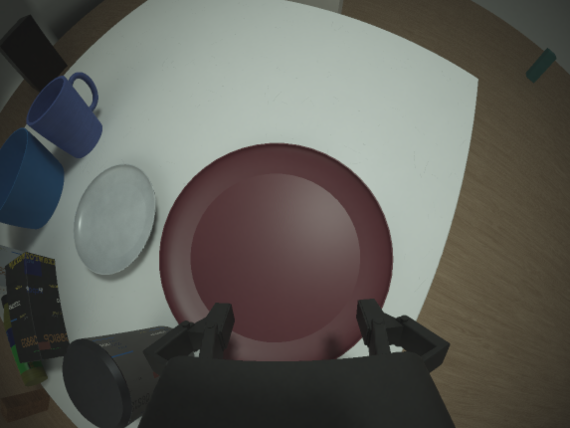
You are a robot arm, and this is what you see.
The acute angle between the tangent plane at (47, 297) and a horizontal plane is 90°.
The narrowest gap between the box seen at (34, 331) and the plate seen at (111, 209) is 65 mm.
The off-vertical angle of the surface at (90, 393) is 90°.
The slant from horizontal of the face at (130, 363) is 90°.
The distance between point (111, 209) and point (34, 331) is 184 mm.
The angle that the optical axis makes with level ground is 72°.
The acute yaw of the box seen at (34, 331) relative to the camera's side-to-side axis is 70°.
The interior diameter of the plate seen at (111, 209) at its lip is 131 mm.
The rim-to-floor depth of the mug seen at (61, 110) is 104 mm.
